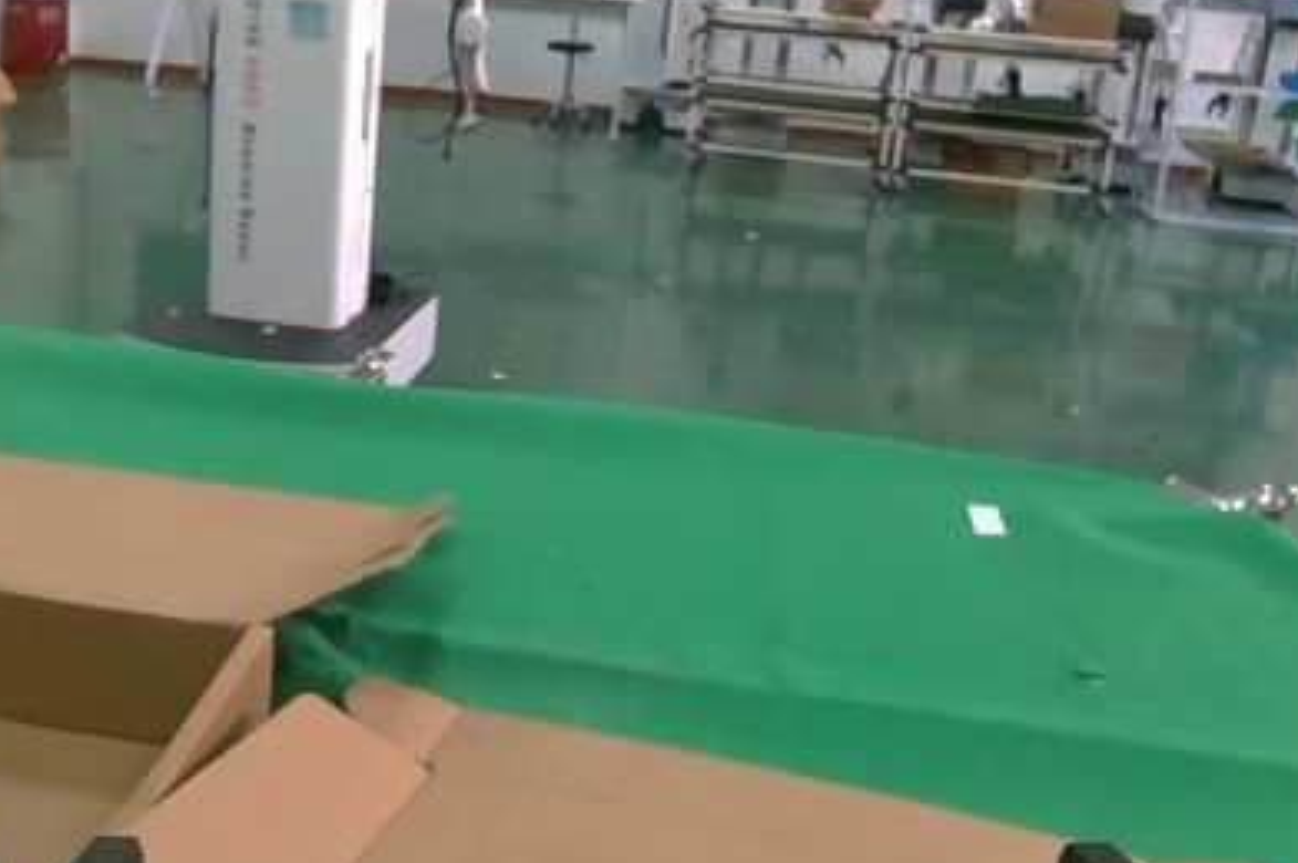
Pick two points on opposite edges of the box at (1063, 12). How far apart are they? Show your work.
Real size ≈ 40.3 cm
Opposite edges: (1032, 8), (1118, 19)
Size in the image = √((1118 - 1032)² + (19 - 8)²) = 87 px
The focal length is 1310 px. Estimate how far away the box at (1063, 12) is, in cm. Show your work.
Distance from the camera = focal length · real size / size in the image = 1310 · 40.3 / 87 = 606.8 cm
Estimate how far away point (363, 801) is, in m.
0.403
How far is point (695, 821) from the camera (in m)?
0.424
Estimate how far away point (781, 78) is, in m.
6.469
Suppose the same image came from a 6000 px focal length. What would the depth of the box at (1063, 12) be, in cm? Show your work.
Distance from the camera = focal length · real size / size in the image = 6000 · 40.3 / 87 = 2779.3 cm
